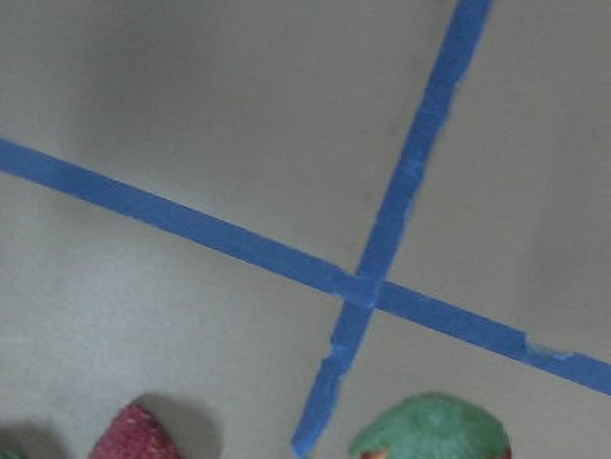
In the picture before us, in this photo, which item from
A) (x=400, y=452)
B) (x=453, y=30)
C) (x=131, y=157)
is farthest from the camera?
(x=131, y=157)

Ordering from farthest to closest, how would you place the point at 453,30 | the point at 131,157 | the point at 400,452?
the point at 131,157, the point at 453,30, the point at 400,452

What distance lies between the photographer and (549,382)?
0.225m

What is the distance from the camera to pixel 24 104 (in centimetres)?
23.4

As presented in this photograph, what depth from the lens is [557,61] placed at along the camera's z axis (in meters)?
0.208

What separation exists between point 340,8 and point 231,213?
7.1 cm

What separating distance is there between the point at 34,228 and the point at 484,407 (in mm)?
156

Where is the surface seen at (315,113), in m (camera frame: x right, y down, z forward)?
(0.003, -0.035, 0.221)

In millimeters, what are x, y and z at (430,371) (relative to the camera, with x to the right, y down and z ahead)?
(40, 46, 230)

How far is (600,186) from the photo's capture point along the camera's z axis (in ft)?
0.696

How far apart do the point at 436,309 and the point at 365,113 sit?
6.5 cm

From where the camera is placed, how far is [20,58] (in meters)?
0.232

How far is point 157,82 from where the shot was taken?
0.744 ft

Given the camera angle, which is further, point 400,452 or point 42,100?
point 42,100

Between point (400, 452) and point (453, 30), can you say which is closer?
point (400, 452)

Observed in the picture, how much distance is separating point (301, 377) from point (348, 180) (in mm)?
67

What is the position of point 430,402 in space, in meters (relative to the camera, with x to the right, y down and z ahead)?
(0.024, 0.033, 0.136)

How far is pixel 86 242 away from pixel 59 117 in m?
0.040

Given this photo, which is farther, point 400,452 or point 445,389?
point 445,389

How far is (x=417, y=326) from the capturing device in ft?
0.748

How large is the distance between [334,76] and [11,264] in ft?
0.398

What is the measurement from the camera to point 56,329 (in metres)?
0.246

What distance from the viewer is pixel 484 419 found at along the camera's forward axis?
5.28 inches
